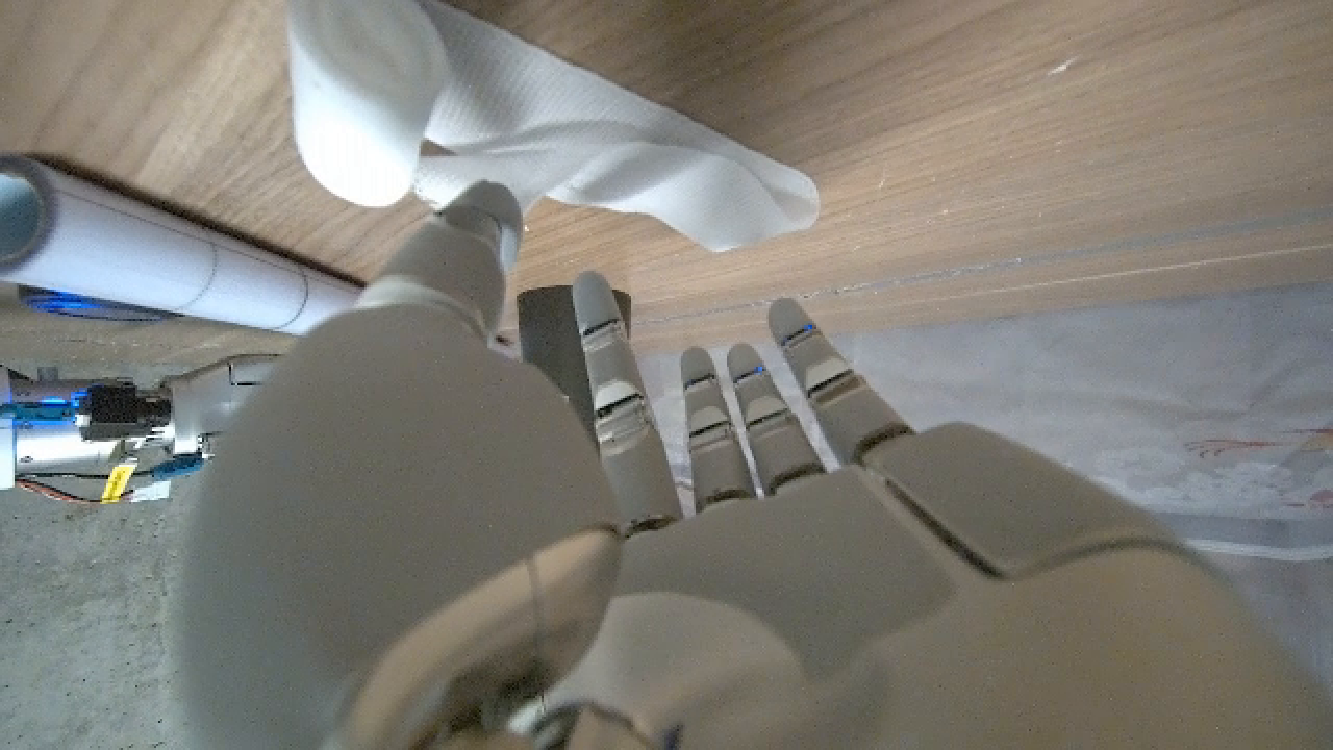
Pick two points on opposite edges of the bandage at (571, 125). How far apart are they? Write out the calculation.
True span ≈ 11.9 cm
Opposite edges: (291, 90), (748, 148)
Apparent span = √((748 - 291)² + (148 - 90)²) = 461 px
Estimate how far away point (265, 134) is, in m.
0.14
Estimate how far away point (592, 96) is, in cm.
12.3
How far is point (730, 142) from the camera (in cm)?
14.8
